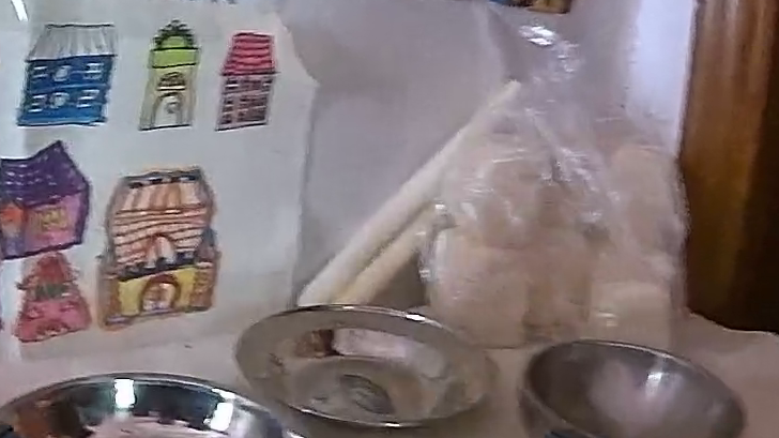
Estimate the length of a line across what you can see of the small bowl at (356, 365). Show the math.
Actual span ≈ 16.0 cm
Edge pixels: (235, 355), (493, 377)
Span in pixels = √((493 − 235)² + (377 − 355)²) = 259 px
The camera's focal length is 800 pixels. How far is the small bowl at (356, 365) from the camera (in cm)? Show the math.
Distance from the camera = focal length × actual span / span in pixels = 800 × 16.0 / 259 = 49.4 cm
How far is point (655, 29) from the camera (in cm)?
65.5
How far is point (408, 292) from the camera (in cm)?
59.8
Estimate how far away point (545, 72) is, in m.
0.521
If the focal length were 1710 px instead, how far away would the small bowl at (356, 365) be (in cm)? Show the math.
Distance from the camera = focal length × actual span / span in pixels = 1710 × 16.0 / 259 = 105.6 cm
